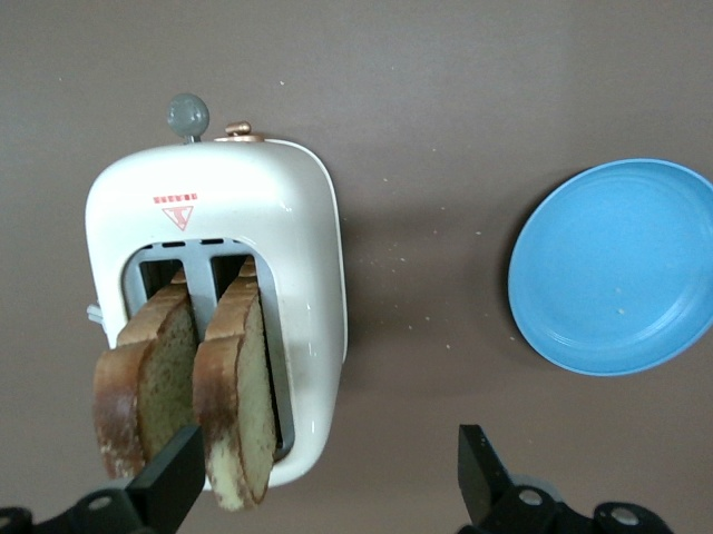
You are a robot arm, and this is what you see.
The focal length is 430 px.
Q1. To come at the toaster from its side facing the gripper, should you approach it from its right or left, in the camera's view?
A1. right

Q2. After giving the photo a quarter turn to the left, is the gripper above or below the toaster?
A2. above

